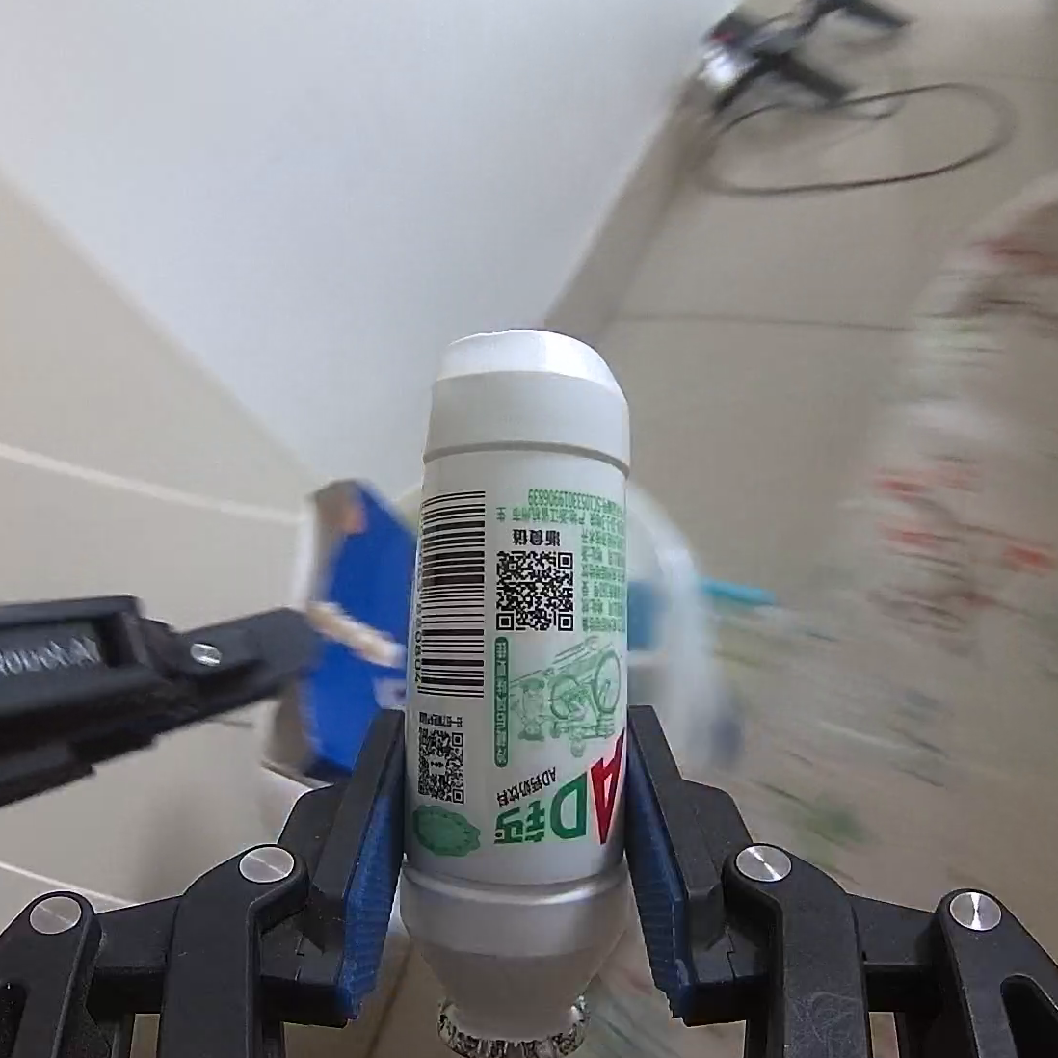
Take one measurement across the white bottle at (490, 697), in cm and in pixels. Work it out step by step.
Real size ≈ 3.5 cm
Edges: (408, 697), (624, 697)
Apparent size = 624 − 408 = 216 px
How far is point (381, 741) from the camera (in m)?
0.100
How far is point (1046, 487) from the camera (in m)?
0.170
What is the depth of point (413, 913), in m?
0.091
